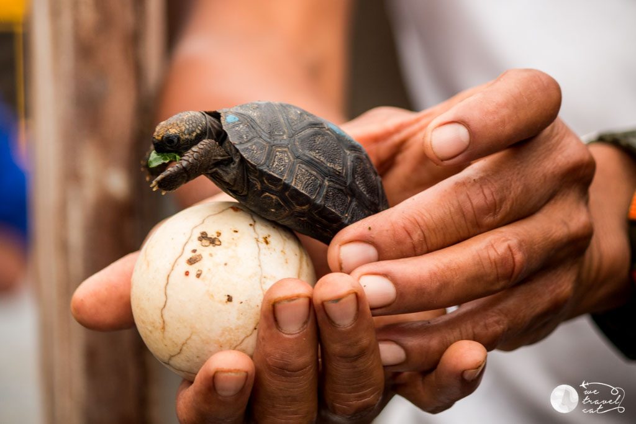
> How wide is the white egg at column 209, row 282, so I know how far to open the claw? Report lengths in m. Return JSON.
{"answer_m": 0.052}
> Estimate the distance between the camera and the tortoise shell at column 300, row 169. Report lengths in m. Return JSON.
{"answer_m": 0.253}
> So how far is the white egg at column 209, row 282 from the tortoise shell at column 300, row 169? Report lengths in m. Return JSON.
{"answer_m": 0.043}
